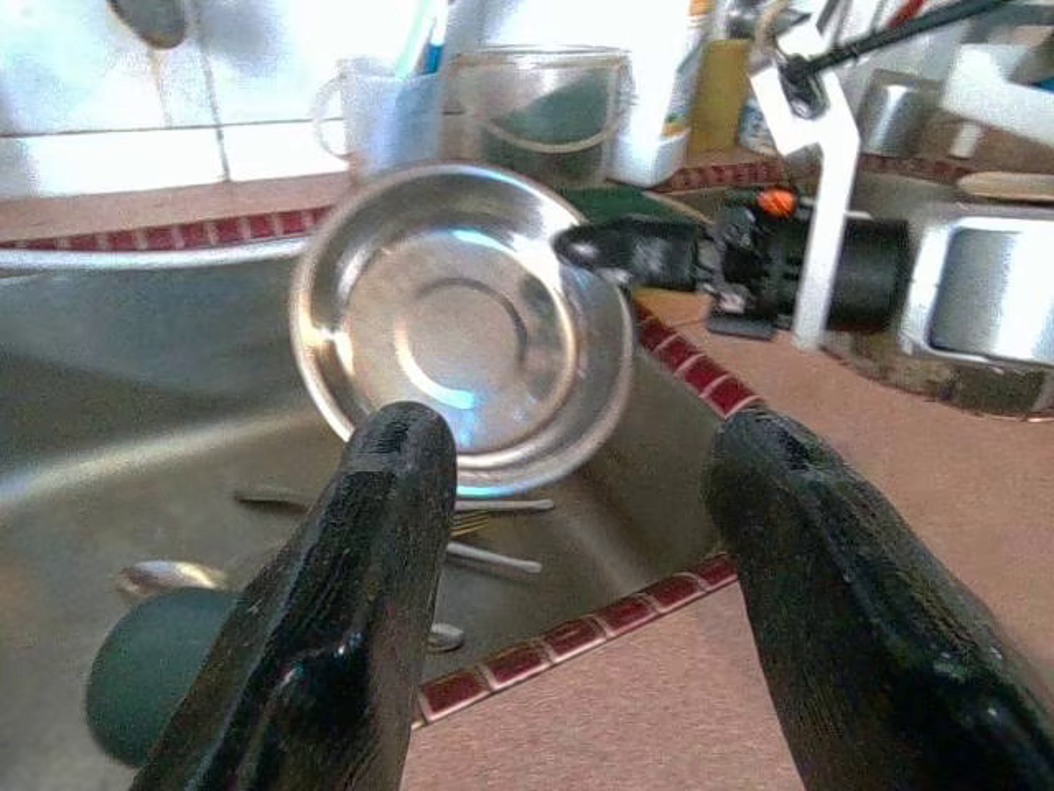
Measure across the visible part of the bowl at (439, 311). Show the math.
True size ≈ 15.2 cm
Edge pixels: (308, 247), (625, 401)
Size in pixels = √((625 − 308)² + (401 − 247)²) = 352 px
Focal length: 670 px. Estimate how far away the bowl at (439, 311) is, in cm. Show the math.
Distance = focal length × true size / size in pixels = 670 × 15.2 / 352 = 28.9 cm
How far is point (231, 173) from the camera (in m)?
0.458
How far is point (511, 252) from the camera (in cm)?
31.7
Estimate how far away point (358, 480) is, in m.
0.077
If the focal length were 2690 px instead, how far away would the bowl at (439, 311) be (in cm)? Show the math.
Distance = focal length × true size / size in pixels = 2690 × 15.2 / 352 = 116.2 cm
